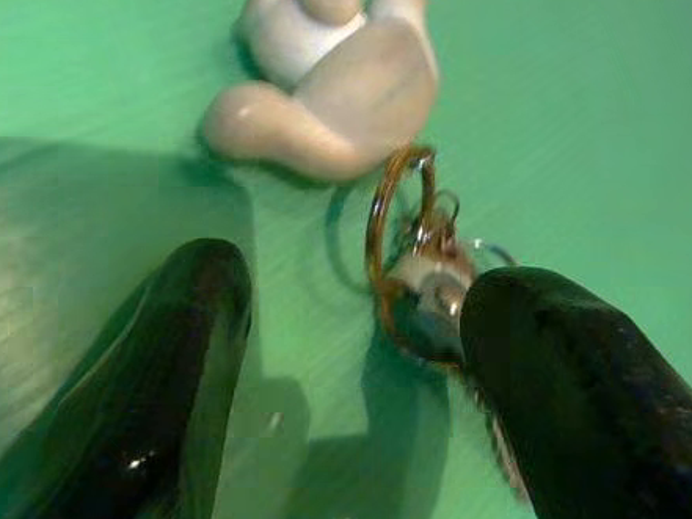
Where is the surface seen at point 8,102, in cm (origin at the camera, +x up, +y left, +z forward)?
(2.4, 5.2, 9.5)

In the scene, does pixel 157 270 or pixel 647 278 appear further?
pixel 647 278

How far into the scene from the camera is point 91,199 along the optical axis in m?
0.098

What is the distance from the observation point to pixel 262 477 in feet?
0.342

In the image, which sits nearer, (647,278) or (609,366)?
(609,366)

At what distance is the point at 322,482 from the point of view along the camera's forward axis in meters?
0.110

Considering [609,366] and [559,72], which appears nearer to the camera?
[609,366]

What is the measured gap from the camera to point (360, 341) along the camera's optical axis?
123mm

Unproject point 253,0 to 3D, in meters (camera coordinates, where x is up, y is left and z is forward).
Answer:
(0.048, 0.017, 0.116)

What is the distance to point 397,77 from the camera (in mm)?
114

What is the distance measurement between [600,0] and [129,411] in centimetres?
22.3

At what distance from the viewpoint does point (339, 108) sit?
11.0 cm

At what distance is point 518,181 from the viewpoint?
0.164 m

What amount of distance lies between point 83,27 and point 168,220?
3.6cm

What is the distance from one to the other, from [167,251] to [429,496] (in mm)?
67

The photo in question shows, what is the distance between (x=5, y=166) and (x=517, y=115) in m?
0.128

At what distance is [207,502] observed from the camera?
0.253ft

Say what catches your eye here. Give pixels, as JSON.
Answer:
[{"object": "key ring", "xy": [411, 239]}]
